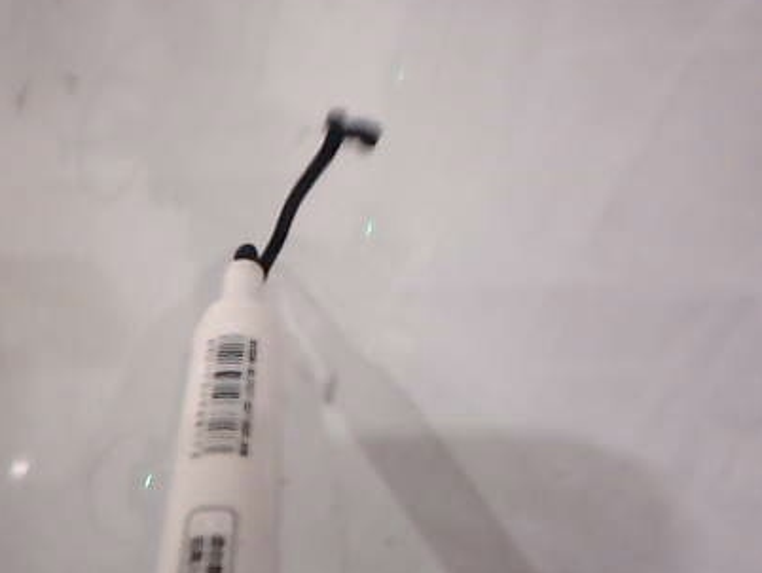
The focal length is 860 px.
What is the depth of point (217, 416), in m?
0.118
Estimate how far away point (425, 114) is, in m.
0.147
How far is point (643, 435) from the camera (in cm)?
14.6
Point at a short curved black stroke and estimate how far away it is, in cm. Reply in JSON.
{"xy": [296, 194], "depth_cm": 16.0}
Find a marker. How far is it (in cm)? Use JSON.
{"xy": [213, 509], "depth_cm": 10.6}
